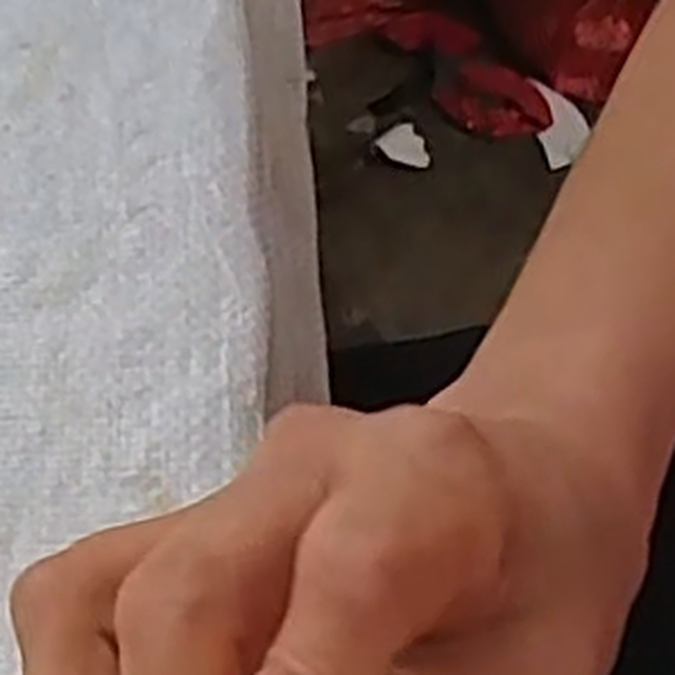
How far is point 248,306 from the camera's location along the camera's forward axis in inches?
13.69

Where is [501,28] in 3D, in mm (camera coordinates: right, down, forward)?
(171, -323, 1379)

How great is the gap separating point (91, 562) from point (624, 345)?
121 mm

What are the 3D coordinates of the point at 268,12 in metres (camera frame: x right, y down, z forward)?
(-0.024, -0.109, 0.439)

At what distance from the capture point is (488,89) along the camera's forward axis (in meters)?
1.365

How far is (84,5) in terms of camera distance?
0.408 m

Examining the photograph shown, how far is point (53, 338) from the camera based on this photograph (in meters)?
0.341

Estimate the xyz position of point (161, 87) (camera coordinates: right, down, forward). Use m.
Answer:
(-0.053, -0.075, 0.388)

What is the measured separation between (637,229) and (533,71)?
1116mm

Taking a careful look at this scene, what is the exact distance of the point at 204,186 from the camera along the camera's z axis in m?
0.368

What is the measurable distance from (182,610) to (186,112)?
23.2 cm

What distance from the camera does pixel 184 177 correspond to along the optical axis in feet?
1.212

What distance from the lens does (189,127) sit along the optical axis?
378 mm

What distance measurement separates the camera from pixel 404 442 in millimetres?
193

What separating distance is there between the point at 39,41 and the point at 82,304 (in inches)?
3.92

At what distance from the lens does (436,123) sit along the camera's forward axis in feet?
4.391
